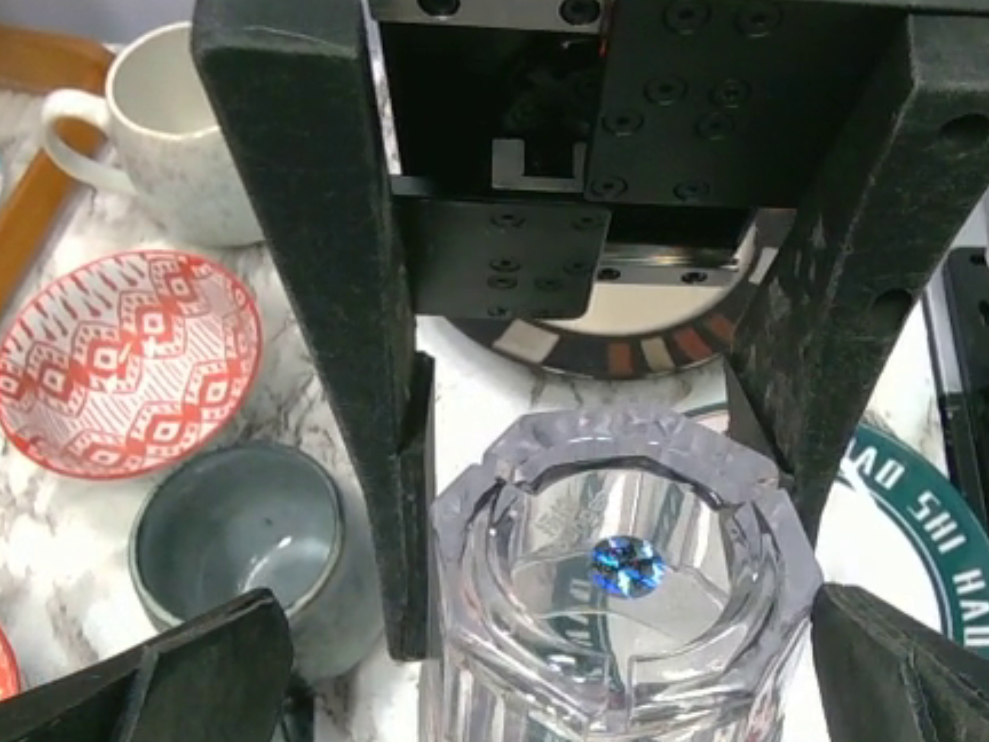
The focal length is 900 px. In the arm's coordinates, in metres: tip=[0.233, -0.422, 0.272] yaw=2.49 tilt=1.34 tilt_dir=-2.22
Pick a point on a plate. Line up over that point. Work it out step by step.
Plate: pixel (129, 358)
Going straight down, the gripper lands at: (548, 606)
Offset right in the image ≈ -0.223 m
Offset up in the image ≈ 0.212 m
Image right, in the arm's axes = (cos(yaw), sin(yaw)) = (cos(2.49), sin(2.49)) = (-0.795, 0.606)
Image up, in the arm's axes = (-sin(yaw), cos(yaw)) = (-0.606, -0.795)
Move = offset right * image right + offset up * image up = -0.223 * (-0.795, 0.606) + 0.212 * (-0.606, -0.795) = (0.049, -0.304) m
Target = tip + move = (0.233, -0.422) + (0.049, -0.304) = (0.282, -0.726) m
Length of the move = sqrt(0.049^2 + (-0.304)^2) = 0.308 m
Already lined up (within 0.02 m)? 0.308 >= 0.02, so no
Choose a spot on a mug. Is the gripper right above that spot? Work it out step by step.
Mug: pixel (154, 115)
Going straight down, the gripper lands at: (548, 606)
Offset right in the image ≈ -0.209 m
Offset up in the image ≈ 0.319 m
Image right, in the arm's axes = (cos(yaw), sin(yaw)) = (cos(2.49), sin(2.49)) = (-0.795, 0.606)
Image up, in the arm's axes = (-sin(yaw), cos(yaw)) = (-0.606, -0.795)
Move = offset right * image right + offset up * image up = -0.209 * (-0.795, 0.606) + 0.319 * (-0.606, -0.795) = (-0.027, -0.380) m
Target = tip + move = (0.233, -0.422) + (-0.027, -0.380) = (0.206, -0.802) m
Length of the move = sqrt((-0.027)^2 + (-0.380)^2) = 0.381 m
Lined up (within 0.02 m)? 0.381 >= 0.02, so no
